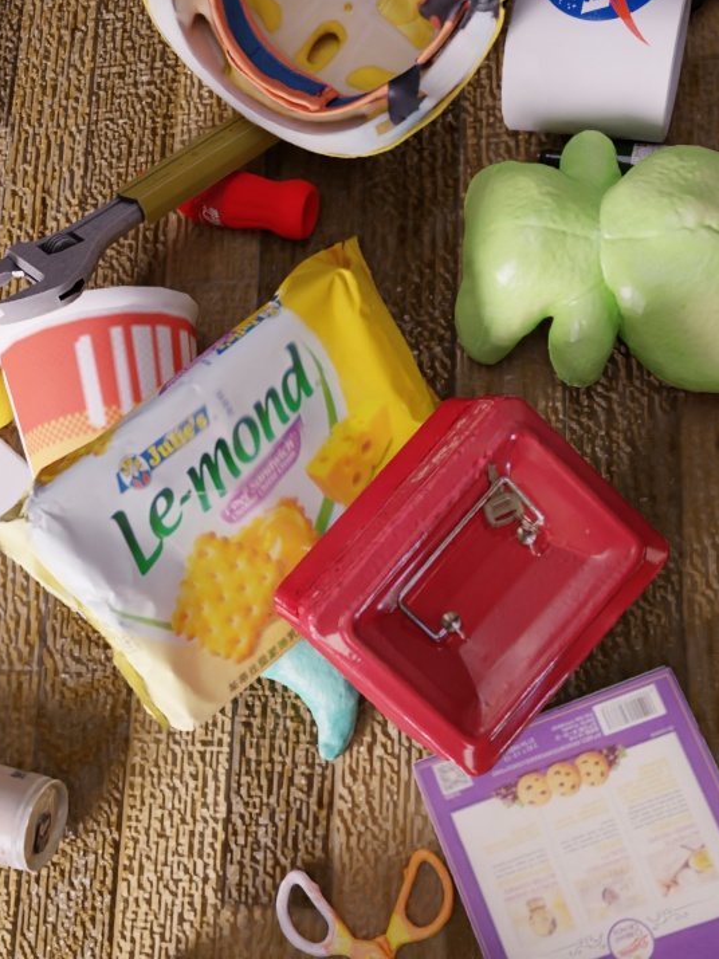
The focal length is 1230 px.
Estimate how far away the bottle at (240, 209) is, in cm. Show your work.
Edge pixels: (179, 207), (313, 231)
Actual size ≈ 8.6 cm
Apparent size = √((313 − 179)² + (231 − 207)²) = 136 px
Depth = focal length × actual size / apparent size = 1230 × 8.6 / 136 = 77.8 cm
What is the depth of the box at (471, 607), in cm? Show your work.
Edge pixels: (579, 452), (361, 694)
Actual size ≈ 16.5 cm
Apparent size = √((579 − 361)² + (694 − 452)²) = 326 px
Depth = focal length × actual size / apparent size = 1230 × 16.5 / 326 = 62.3 cm
